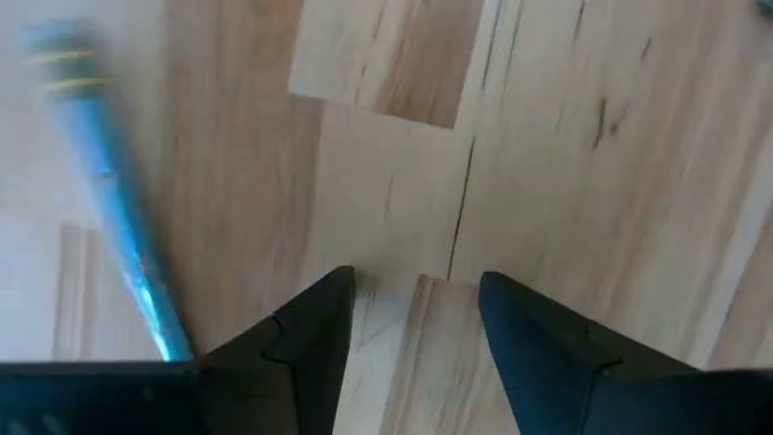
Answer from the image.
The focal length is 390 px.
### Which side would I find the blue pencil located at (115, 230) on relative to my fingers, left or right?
Left.

